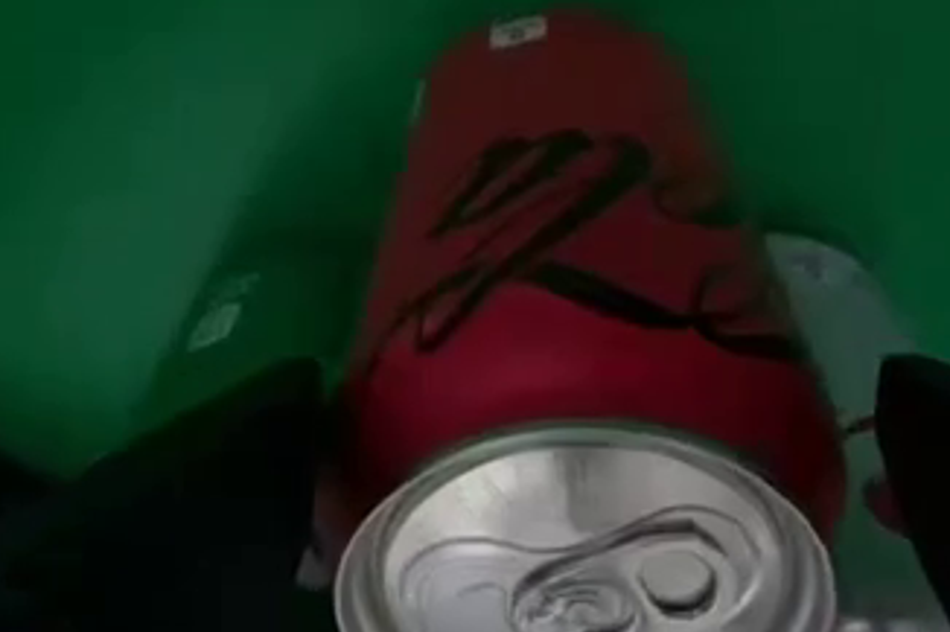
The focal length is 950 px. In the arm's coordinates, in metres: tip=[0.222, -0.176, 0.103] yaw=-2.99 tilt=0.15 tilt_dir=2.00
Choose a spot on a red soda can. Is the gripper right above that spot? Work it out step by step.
Red soda can: at (560, 260)
Going straight down, the gripper lands at: (595, 403)
Error right in the picture ≈ -0.005 m
Error up in the picture ≈ 0.017 m
Picture right, in the arm's axes = (cos(yaw), sin(yaw)) = (cos(-2.99), sin(-2.99)) = (-0.989, -0.151)
Picture up, in the arm's axes = (-sin(yaw), cos(yaw)) = (0.151, -0.989)
Move = error right · picture right + error up · picture up = -0.005 · (-0.989, -0.151) + 0.017 · (0.151, -0.989) = (0.008, -0.016) m
New position = tip + move = (0.222, -0.176) + (0.008, -0.016) = (0.230, -0.192) m
Distance to move = √(0.008² + (-0.016)²) = 0.018 m
Lined up (within 0.02 m)? 0.018 < 0.02, so yes
